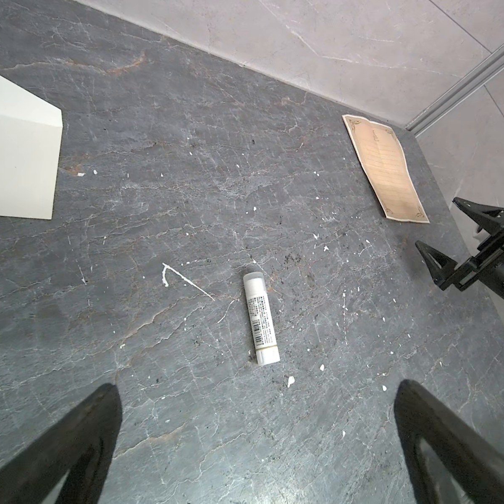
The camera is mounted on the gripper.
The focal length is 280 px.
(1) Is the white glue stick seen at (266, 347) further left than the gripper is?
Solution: No
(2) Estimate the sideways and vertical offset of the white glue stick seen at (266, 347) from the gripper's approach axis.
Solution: You'd move 0.4 in right and 5.9 in down.
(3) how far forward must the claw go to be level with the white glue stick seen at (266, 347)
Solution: It's 6.5 in.
